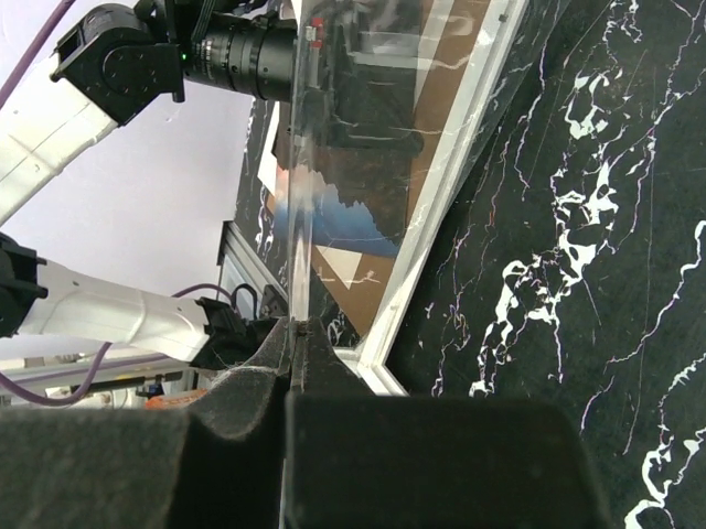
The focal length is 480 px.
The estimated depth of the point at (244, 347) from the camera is 59.6 cm.
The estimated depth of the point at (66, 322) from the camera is 45.5 cm.
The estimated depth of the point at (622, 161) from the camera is 30.0 cm.
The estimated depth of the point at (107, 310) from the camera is 47.9 cm.
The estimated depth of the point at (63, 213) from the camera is 72.8 cm.
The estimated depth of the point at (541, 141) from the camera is 34.6 cm.
